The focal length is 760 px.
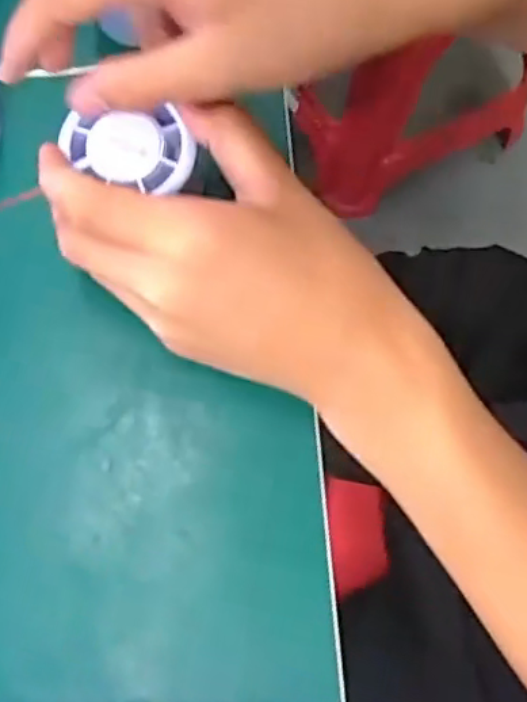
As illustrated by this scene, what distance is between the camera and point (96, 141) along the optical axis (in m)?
0.30

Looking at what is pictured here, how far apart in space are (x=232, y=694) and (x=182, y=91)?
0.24 meters

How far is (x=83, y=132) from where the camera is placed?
0.30 meters

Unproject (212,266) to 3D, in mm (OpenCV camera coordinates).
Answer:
(-19, -30, 267)

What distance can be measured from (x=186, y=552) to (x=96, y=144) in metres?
0.17

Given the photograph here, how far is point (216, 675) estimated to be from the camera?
0.32 metres

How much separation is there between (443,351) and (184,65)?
0.14 metres

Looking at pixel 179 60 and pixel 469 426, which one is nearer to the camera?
pixel 179 60

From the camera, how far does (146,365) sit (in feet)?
1.12

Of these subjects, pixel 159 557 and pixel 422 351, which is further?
pixel 159 557

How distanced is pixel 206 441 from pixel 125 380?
4.5cm

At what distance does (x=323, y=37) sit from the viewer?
0.24 meters

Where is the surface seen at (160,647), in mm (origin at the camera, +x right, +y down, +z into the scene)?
(-43, 120, 319)

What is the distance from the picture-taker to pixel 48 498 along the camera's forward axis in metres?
0.33

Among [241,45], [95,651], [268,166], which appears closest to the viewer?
[241,45]

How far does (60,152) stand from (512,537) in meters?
0.23

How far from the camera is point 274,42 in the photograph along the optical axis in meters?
0.25

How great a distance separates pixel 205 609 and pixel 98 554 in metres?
0.05

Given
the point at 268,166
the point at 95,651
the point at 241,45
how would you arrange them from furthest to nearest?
the point at 95,651
the point at 268,166
the point at 241,45

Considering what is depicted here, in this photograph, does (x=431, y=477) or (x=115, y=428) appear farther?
(x=115, y=428)

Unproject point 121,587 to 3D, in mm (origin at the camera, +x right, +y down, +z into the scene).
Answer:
(-60, 98, 322)

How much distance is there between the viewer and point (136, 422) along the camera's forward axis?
1.103ft

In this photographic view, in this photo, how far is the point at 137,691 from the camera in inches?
12.37
